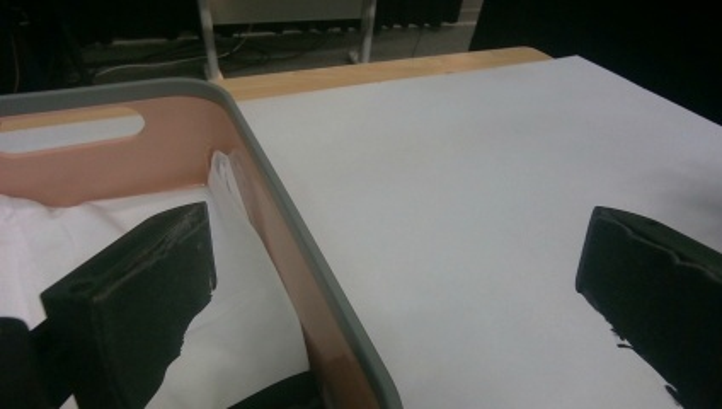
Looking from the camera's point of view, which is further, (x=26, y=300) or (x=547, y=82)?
(x=547, y=82)

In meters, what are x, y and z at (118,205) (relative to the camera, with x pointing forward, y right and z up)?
(0.262, -0.173, 0.000)

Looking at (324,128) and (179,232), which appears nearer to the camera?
(179,232)

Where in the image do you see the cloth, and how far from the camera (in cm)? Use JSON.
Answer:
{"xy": [246, 339], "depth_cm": 18.4}

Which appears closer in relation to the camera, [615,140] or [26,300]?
[26,300]

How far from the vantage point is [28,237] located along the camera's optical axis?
0.717 feet

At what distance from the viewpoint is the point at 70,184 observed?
25.1 cm

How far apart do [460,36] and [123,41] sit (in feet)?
6.47

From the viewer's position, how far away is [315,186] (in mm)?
319

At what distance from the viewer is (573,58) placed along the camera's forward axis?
0.62 meters

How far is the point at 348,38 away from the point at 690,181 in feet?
6.85

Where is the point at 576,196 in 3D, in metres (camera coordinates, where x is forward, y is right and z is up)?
(0.349, 0.204, 0.008)

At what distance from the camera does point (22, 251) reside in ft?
0.70

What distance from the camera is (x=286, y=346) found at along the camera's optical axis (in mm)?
181

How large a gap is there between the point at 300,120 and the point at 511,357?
29.2cm

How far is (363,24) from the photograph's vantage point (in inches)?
70.78

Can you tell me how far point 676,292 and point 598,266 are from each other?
1.6cm

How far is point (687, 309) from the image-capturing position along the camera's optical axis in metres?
0.06
